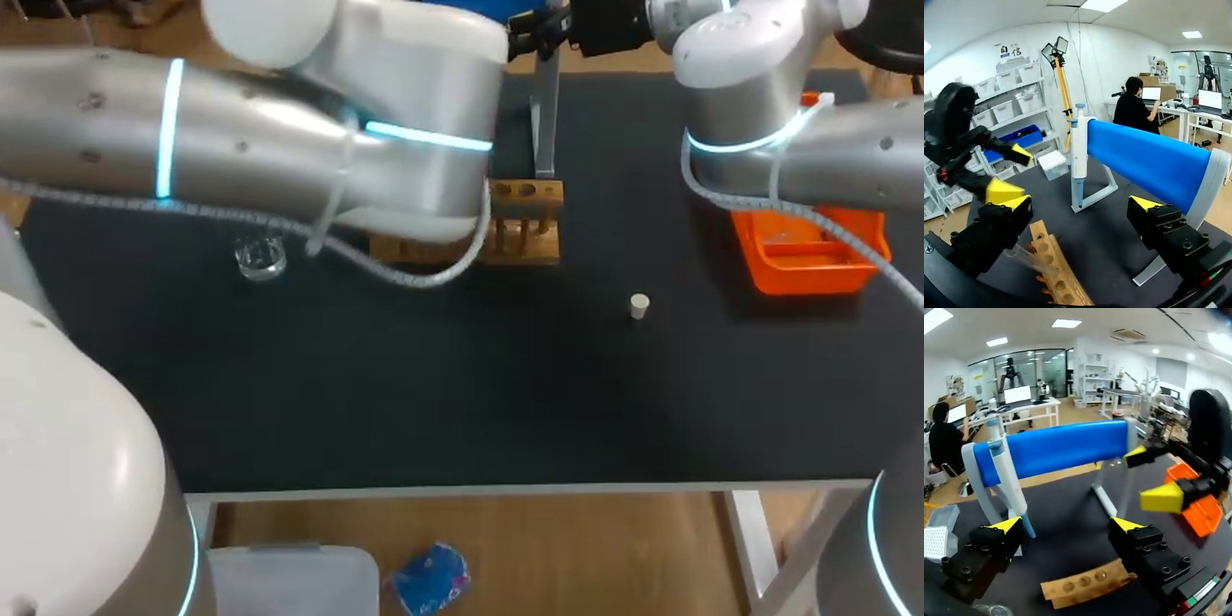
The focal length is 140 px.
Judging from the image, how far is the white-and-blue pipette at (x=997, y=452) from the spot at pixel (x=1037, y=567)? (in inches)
Approximately 11.1 inches.
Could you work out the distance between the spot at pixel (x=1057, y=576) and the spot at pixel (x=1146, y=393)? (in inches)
It's about 119.8 inches.
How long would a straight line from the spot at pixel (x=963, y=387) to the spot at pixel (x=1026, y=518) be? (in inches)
Best guess: 205.8 inches.
